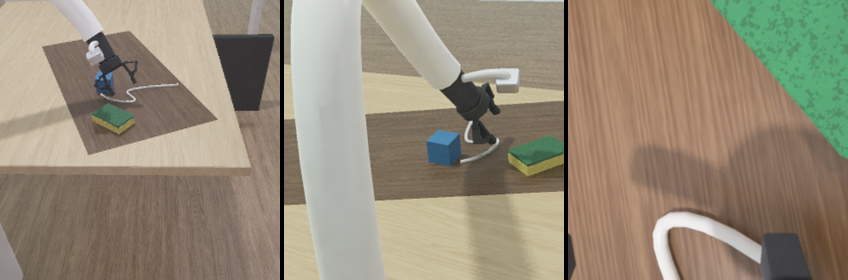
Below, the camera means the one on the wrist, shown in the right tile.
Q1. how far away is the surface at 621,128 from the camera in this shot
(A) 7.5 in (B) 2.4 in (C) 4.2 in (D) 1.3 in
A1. (A)

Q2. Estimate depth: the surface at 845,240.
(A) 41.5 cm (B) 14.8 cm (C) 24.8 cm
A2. (B)

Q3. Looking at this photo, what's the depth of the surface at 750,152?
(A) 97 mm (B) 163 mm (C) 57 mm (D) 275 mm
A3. (B)

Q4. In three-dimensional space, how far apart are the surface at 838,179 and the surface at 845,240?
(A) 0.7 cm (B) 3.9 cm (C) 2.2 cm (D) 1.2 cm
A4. (C)

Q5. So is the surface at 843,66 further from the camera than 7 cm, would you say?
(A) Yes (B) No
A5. (A)

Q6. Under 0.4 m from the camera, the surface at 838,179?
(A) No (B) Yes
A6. (B)

